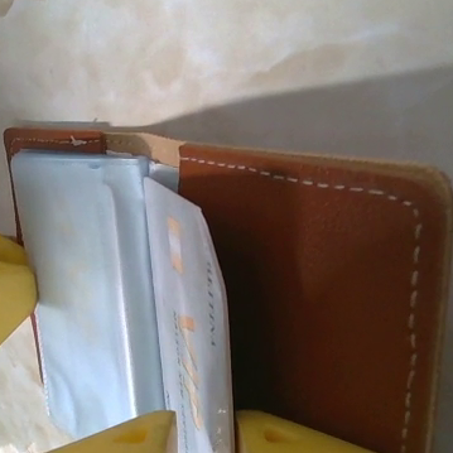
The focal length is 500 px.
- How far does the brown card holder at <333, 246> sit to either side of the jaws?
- right: 2.0 centimeters
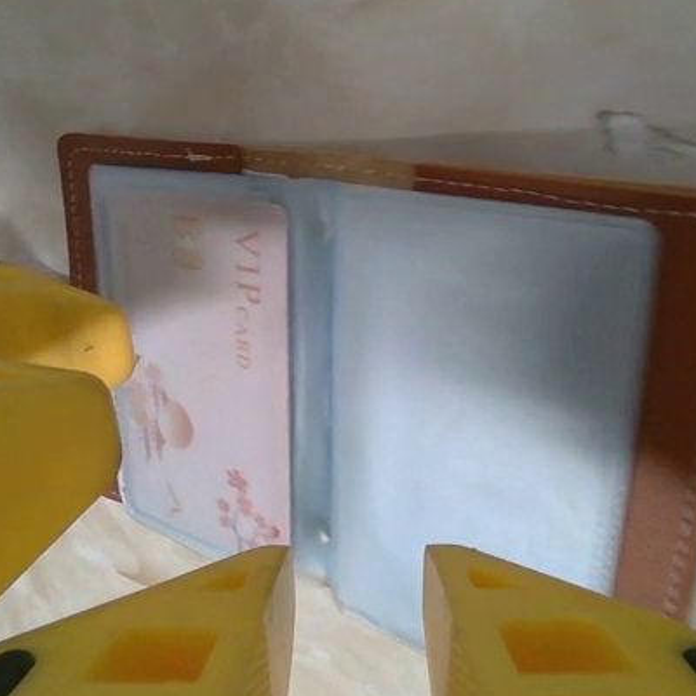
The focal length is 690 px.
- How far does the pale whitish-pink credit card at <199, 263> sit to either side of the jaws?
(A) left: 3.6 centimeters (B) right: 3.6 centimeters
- A
